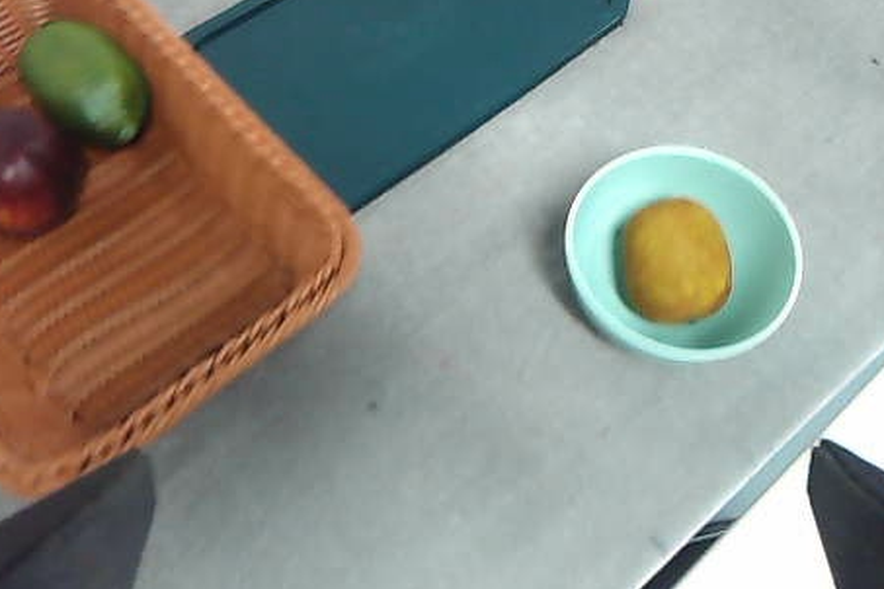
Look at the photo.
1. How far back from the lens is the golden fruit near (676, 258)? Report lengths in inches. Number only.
18.1
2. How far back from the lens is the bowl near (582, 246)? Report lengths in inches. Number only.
19.2
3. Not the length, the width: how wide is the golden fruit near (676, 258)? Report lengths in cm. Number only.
5.8
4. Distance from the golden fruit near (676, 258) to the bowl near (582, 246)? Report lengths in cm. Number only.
5.3
